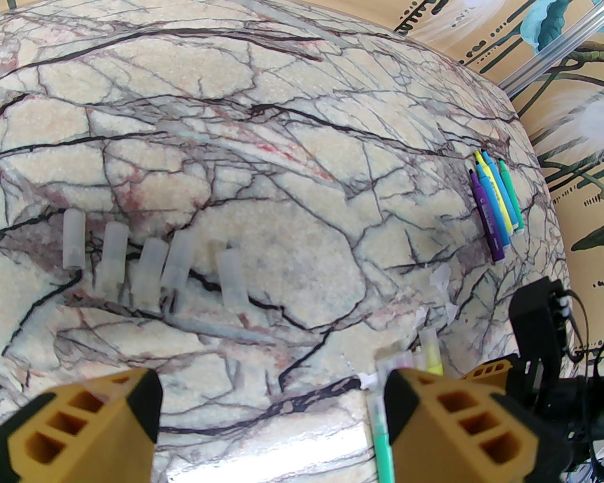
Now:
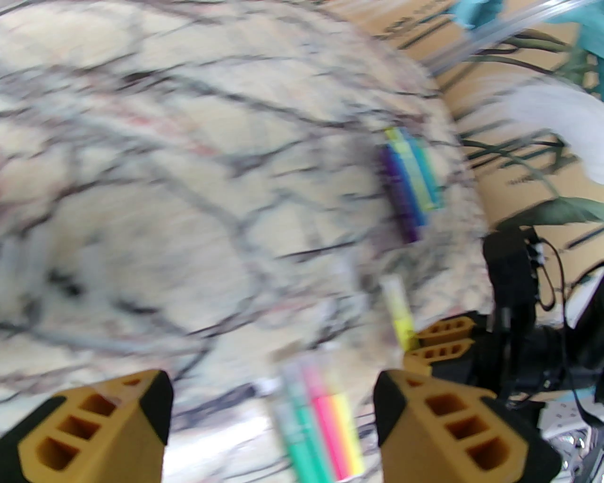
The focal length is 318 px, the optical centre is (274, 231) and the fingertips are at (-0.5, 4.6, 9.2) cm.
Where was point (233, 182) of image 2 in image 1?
[348, 203]
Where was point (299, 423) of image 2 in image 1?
[385, 416]
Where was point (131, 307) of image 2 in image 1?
[260, 304]
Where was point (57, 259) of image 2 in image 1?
[196, 260]
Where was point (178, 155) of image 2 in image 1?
[301, 178]
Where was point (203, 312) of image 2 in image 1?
[320, 312]
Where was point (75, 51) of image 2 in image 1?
[199, 82]
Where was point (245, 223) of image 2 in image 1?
[358, 238]
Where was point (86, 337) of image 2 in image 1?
[216, 327]
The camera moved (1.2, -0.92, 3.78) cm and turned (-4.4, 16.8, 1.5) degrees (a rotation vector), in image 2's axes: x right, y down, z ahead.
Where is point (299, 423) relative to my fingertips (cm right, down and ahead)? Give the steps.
Same point in image 1: (385, 416)
Lens distortion: too large to triangulate
Estimated depth ≈ 18.8 cm
Right of the camera ≈ 1.8 cm
Down from the camera ≈ 13.3 cm
From the fingertips = (right, down, depth) − fingertips = (1.8, 13.3, 18.8) − (-0.5, 4.6, 9.2) = (2.3, 8.7, 9.6) cm
Is that point where the fingertips would close? no
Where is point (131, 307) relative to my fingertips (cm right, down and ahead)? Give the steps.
Same point in image 1: (260, 304)
Lens distortion: too large to triangulate
Estimated depth ≈ 15.6 cm
Right of the camera ≈ -7.8 cm
Down from the camera ≈ 4.1 cm
From the fingertips = (right, down, depth) − fingertips = (-7.8, 4.1, 15.6) − (-0.5, 4.6, 9.2) = (-7.3, -0.5, 6.4) cm
Is that point where the fingertips would close? no
